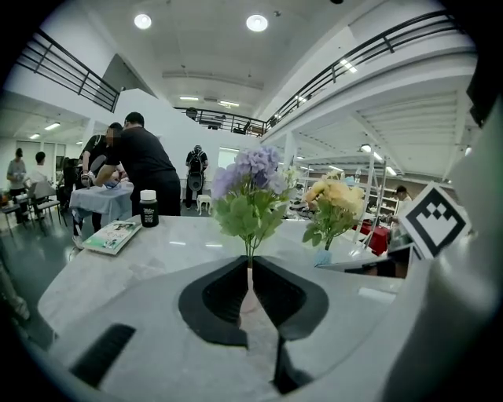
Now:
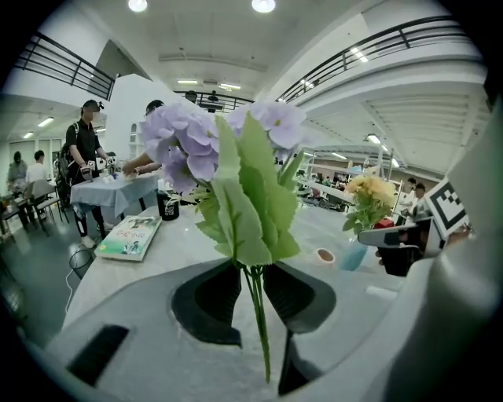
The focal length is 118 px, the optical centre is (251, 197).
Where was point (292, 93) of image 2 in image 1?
[287, 109]
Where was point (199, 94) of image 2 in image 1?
[199, 111]
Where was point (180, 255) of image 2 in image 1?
[148, 255]
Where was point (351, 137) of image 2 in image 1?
[345, 148]
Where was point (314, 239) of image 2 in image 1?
[285, 251]
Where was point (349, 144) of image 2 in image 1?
[342, 155]
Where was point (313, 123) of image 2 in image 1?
[307, 137]
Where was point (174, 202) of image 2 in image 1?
[152, 211]
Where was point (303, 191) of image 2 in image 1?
[299, 205]
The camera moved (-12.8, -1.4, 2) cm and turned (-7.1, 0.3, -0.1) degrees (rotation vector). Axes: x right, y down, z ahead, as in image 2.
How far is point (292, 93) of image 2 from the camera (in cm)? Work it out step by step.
Same point in image 1: (287, 109)
Lens distortion: too large to triangulate
Depth by eye ≈ 289.6 cm
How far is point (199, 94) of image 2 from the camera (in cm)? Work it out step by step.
Same point in image 1: (199, 111)
Lens distortion: too large to triangulate
Depth by eye ≈ 359.2 cm
